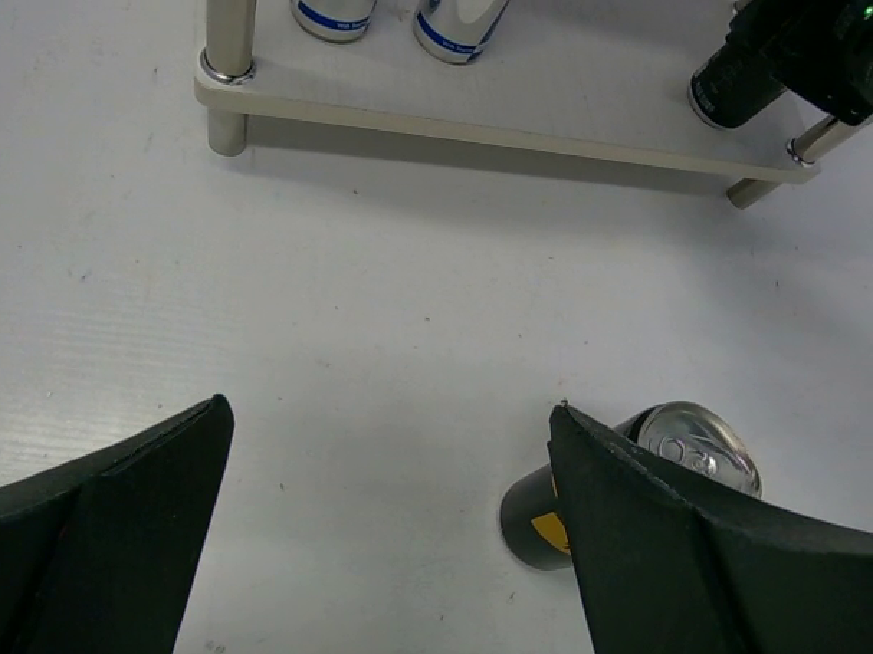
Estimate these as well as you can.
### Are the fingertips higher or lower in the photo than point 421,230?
Lower.

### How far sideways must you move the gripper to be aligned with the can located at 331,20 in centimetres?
4.6 cm to the left.

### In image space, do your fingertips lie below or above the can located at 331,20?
Below.

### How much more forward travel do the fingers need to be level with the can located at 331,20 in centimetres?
Approximately 28.5 cm.

